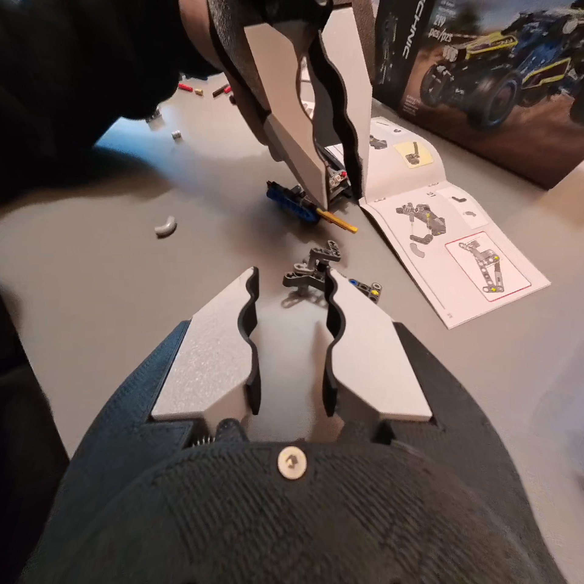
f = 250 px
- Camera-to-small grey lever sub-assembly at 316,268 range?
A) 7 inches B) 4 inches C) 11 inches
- A
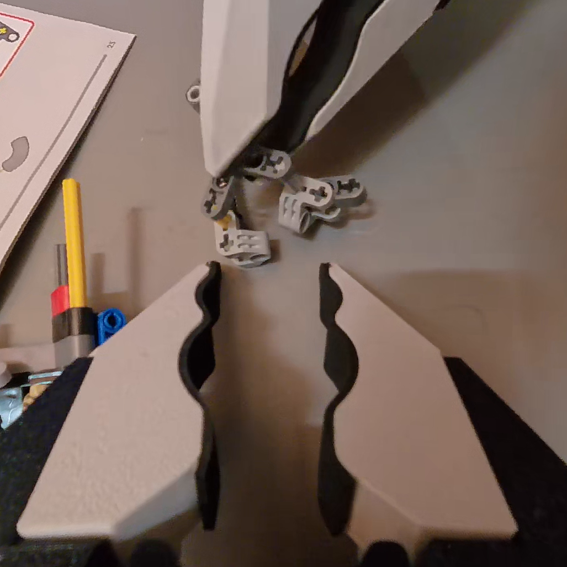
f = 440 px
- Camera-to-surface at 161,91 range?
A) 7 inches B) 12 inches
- A
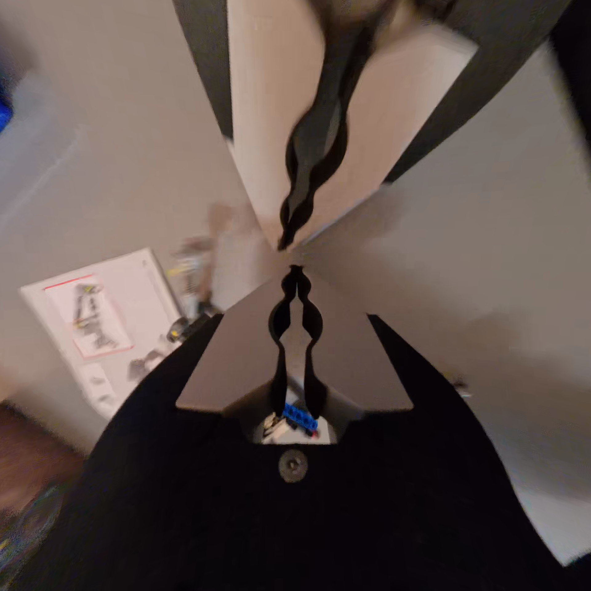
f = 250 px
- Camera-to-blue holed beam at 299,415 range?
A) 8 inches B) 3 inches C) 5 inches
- A
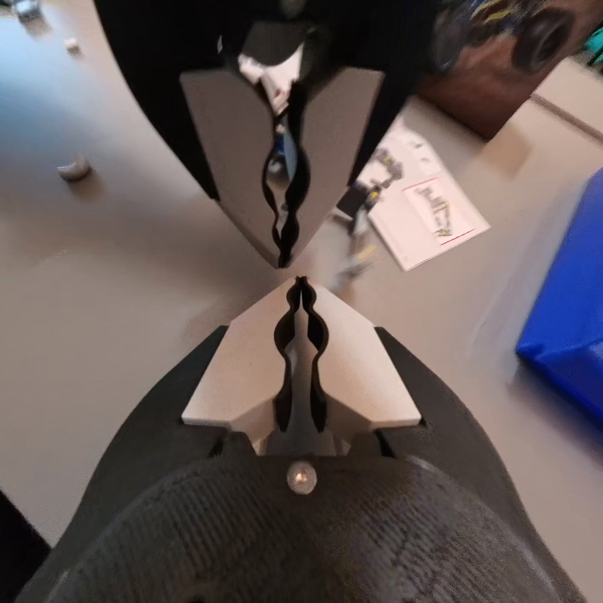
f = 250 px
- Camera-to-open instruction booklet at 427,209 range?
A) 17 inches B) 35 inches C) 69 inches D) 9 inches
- D
